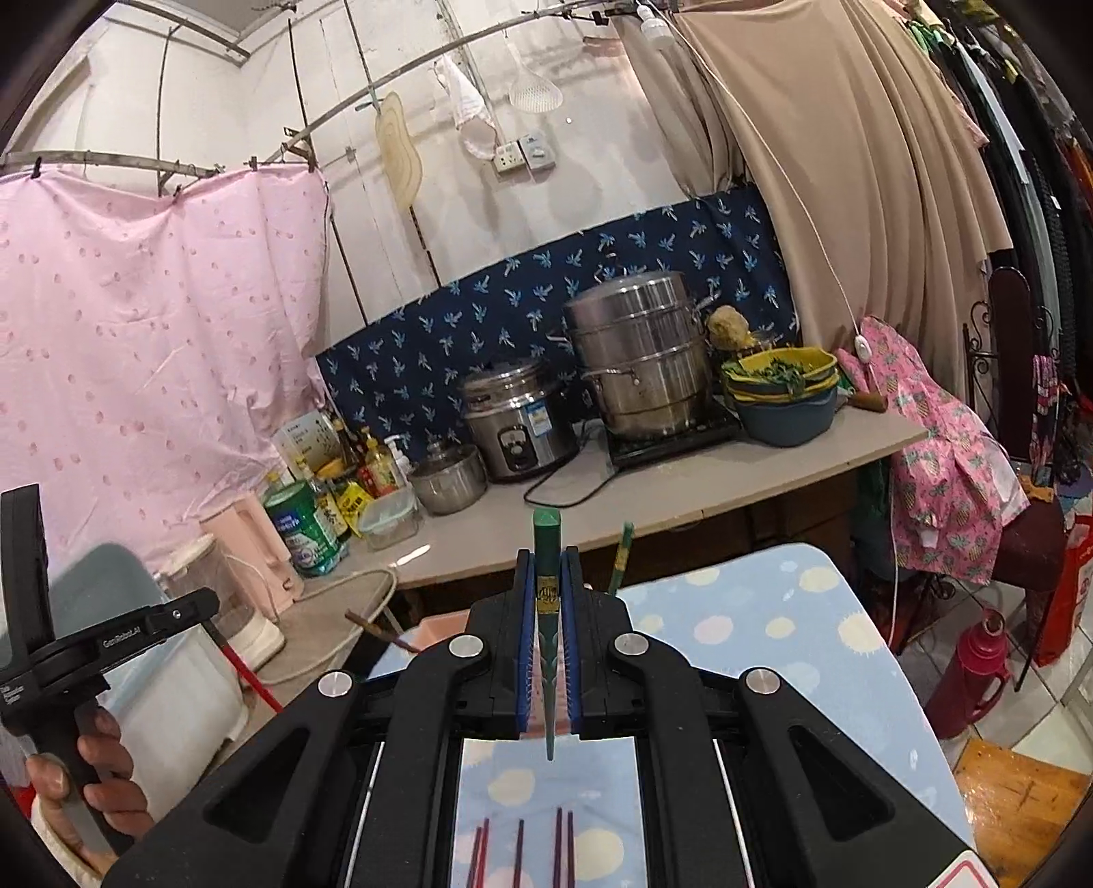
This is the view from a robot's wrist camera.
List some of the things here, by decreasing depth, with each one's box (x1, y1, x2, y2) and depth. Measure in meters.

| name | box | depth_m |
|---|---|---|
| small metal pot | [409, 441, 488, 516] | 0.948 |
| silver rice cooker | [462, 359, 578, 482] | 0.935 |
| clear plastic container | [358, 487, 421, 551] | 0.876 |
| green can | [263, 481, 344, 577] | 0.839 |
| stainless steel steamer pot | [564, 271, 712, 440] | 0.752 |
| yellow plastic basket | [721, 347, 838, 402] | 0.715 |
| blue plastic basin | [736, 387, 838, 447] | 0.679 |
| clear plastic container | [156, 534, 255, 641] | 0.519 |

